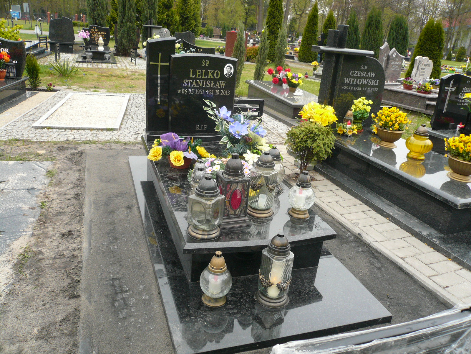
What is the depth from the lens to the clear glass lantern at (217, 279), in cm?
173.8
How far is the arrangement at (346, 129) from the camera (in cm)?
388.5
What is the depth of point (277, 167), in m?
2.370
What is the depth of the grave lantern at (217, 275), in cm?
173.8
